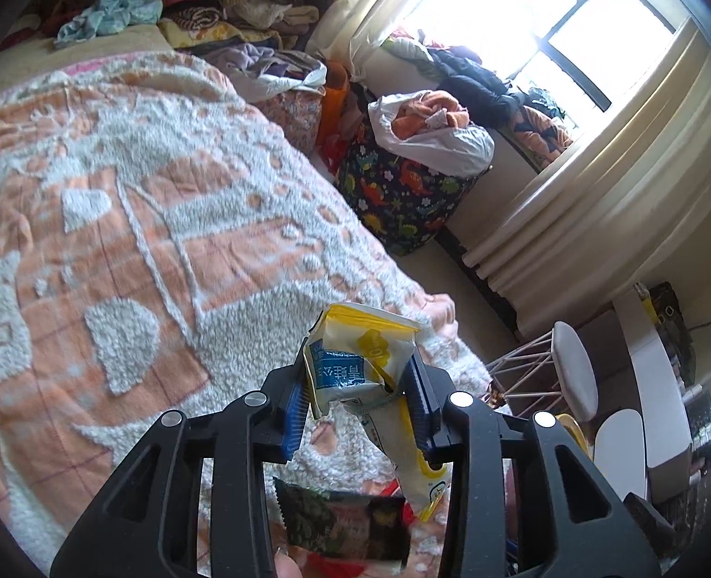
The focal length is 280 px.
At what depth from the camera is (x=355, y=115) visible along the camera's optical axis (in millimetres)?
1271

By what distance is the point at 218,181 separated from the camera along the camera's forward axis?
0.738 feet

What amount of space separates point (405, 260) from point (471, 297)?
1.367ft

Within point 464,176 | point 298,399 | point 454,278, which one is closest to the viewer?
point 298,399

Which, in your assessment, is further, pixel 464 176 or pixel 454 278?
pixel 454 278

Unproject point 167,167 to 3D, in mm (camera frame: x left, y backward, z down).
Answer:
(176, -205, -112)

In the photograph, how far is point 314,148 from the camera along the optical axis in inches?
51.42

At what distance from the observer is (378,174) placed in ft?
3.263

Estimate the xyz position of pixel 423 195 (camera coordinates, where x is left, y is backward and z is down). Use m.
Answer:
(-0.242, -0.960, -0.332)

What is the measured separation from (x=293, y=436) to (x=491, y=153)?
3.815ft

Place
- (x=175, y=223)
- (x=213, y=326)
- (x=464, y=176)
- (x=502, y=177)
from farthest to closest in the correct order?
(x=502, y=177), (x=464, y=176), (x=175, y=223), (x=213, y=326)

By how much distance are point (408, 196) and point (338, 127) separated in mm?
681

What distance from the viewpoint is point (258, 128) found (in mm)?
314

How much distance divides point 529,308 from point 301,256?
1359 mm

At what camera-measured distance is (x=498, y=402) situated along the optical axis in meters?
0.267

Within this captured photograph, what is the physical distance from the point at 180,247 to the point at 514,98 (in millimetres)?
1421

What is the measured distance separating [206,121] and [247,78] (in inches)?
29.72

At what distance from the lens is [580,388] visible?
1.983ft

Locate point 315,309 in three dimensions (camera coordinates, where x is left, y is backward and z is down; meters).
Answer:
(0.030, -0.212, 0.015)

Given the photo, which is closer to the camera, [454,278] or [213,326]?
[213,326]

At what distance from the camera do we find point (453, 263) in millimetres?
1409

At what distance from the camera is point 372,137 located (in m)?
0.944

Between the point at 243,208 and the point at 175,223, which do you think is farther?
the point at 243,208
